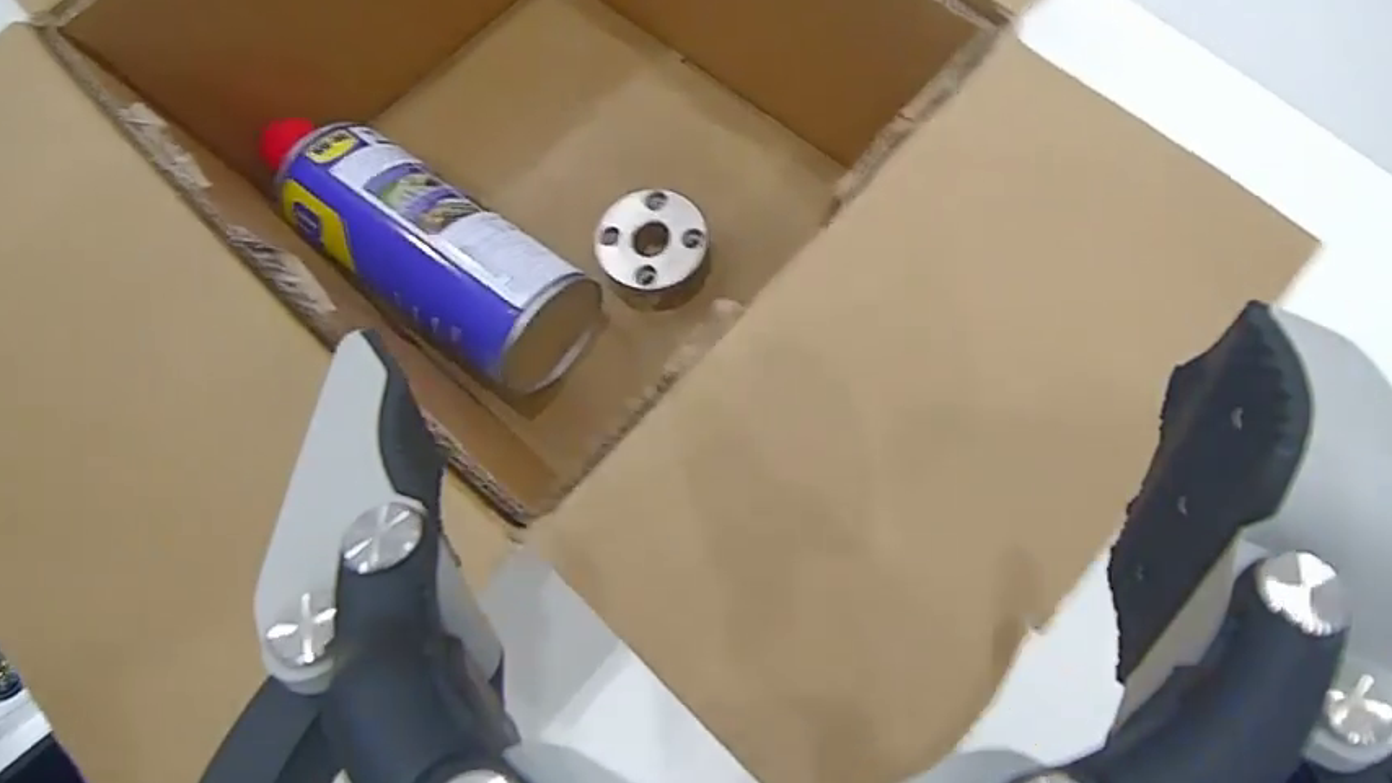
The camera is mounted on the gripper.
If you counted objects on each side of the photo's vertical midline, which side's count, right or left, would include the red cap at pixel (286,131)?
Left
If the round metal flange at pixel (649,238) tows the red cap at pixel (286,131) behind it, which way is the pair heading in the image, left or right?
Right
